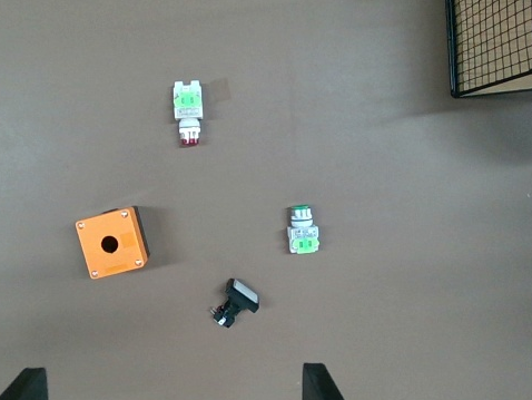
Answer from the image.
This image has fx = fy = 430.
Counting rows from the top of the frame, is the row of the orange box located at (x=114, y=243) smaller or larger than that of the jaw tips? Smaller
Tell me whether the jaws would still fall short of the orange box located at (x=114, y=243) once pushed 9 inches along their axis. Yes
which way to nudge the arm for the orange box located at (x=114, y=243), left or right Left
